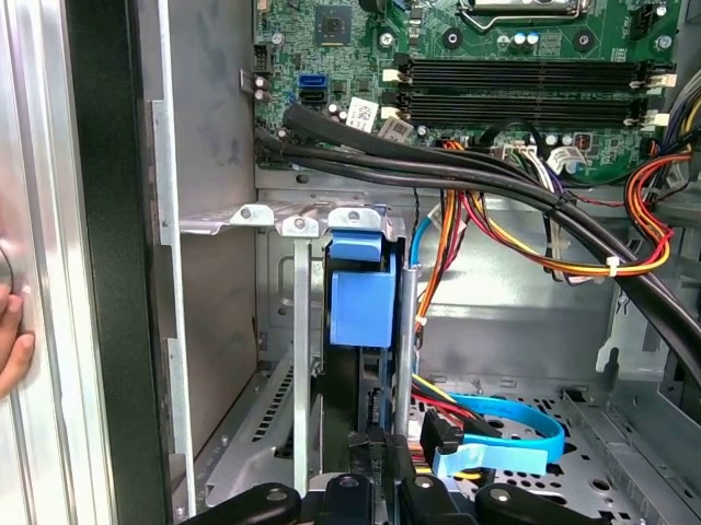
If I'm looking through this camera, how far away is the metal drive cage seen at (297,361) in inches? I'd estimate 6.3 in.
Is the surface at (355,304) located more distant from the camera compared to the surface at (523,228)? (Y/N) N
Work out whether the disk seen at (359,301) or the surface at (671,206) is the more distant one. It would be the surface at (671,206).
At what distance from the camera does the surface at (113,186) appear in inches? Maybe 5.2 in.
